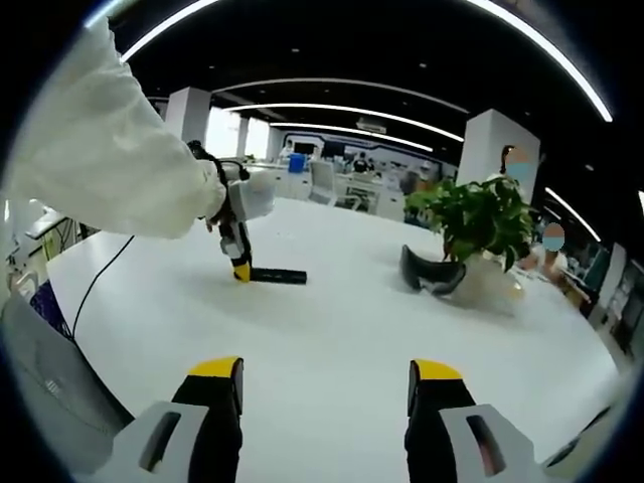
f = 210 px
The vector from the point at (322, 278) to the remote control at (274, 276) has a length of 10.4 cm.
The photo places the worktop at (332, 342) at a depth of 29.5 cm.
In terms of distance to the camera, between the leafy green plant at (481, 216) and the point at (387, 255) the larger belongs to the point at (387, 255).
